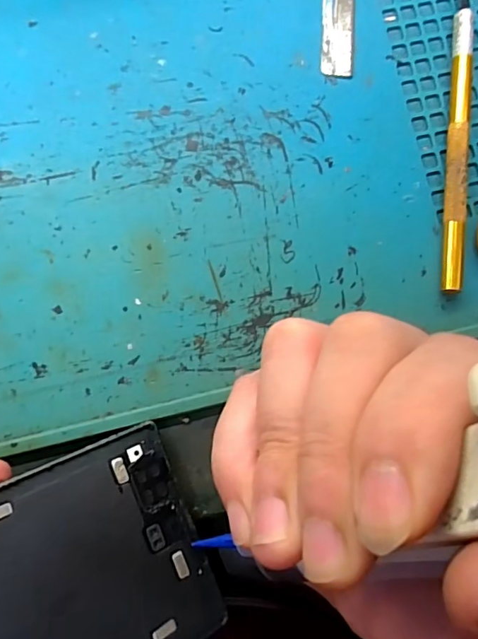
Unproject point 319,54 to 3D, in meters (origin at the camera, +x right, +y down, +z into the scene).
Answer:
(0.033, -0.109, 0.198)

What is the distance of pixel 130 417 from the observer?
0.605 feet

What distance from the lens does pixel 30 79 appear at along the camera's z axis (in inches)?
7.63

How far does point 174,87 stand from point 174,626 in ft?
0.656

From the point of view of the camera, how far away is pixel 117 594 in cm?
15.9

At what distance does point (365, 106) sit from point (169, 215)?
3.64 inches

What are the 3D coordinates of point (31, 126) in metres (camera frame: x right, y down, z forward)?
(-0.082, -0.076, 0.193)

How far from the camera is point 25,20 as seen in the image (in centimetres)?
19.5

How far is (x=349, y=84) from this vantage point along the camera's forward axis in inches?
7.77

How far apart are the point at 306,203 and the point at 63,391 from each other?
4.72 inches

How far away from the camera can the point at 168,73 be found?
19.5cm

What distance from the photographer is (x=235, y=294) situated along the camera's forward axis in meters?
0.190

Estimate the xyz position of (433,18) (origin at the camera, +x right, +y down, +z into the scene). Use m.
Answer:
(0.083, -0.127, 0.201)

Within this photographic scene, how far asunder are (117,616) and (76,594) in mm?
15

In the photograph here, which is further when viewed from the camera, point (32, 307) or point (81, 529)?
point (32, 307)

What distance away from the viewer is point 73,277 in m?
0.189

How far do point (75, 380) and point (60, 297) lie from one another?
3.2 centimetres

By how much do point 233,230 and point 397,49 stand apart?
10.4cm

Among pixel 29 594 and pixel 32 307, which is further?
pixel 32 307

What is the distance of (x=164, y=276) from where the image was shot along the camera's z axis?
189 mm

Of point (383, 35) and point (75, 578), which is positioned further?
point (383, 35)
